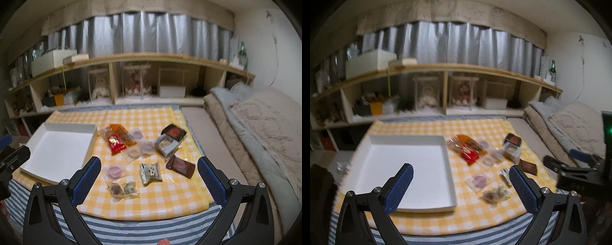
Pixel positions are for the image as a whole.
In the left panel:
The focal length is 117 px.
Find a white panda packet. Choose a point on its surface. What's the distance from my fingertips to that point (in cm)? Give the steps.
Where the fingertips would meet: at (149, 155), depth ≈ 12.9 cm
White panda packet: at (151, 172), depth ≈ 28.5 cm
Forward = object depth - fingertip depth = 28.5 - 12.9 = 15.6 cm
Right of the fingertips ≈ 0.6 cm
Down from the fingertips ≈ 9.0 cm
Distance = √(forward² + right² + down²) = √(15.6² + 0.6² + 9.0²) = 18.0 cm
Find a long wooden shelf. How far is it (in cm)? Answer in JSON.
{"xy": [135, 57], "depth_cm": 49.4}
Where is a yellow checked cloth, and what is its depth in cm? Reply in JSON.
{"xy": [151, 120], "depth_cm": 50.7}
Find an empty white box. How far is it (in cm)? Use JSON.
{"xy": [56, 150], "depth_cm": 32.9}
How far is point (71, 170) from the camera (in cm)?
28.0
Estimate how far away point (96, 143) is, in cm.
39.4
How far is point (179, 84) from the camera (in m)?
0.714
